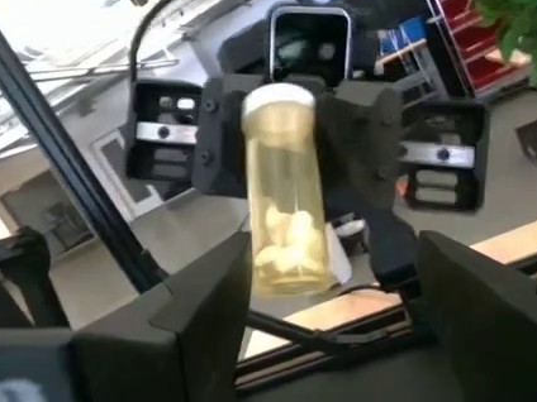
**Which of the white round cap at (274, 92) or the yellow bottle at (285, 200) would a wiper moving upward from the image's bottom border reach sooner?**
the yellow bottle

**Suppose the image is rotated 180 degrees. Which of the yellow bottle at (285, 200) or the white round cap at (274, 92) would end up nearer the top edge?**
the yellow bottle

